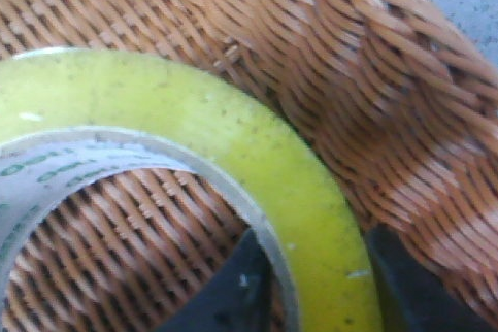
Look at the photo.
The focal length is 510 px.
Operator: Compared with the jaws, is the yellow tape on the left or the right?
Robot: left
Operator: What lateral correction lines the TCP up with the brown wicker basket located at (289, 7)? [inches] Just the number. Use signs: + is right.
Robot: -0.3
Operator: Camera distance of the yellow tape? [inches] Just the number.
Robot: 3.7
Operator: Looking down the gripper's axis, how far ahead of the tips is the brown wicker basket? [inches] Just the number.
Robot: 2.2
